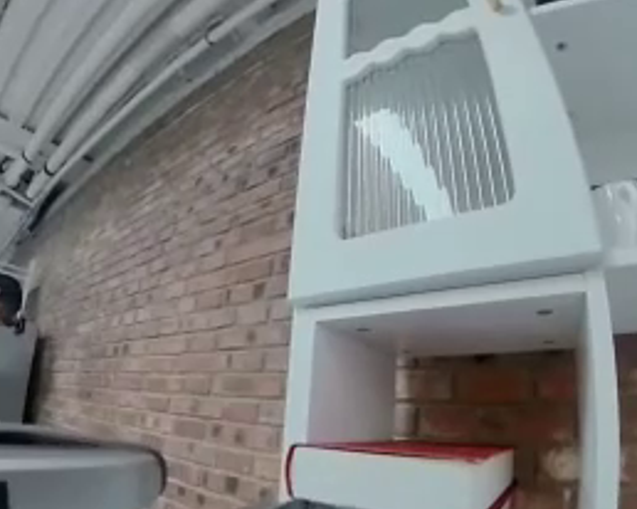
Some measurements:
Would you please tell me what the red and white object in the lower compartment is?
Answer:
A thick book
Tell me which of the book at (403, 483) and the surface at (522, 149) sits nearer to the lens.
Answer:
The book at (403, 483)
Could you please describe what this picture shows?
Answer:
A white cabinet with a ribbed glass door stands by a brick wall, with a thick red-covered book in the open compartment below and white pipes along the ceiling.
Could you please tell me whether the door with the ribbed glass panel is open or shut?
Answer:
The door with the ribbed glass panel is shut.
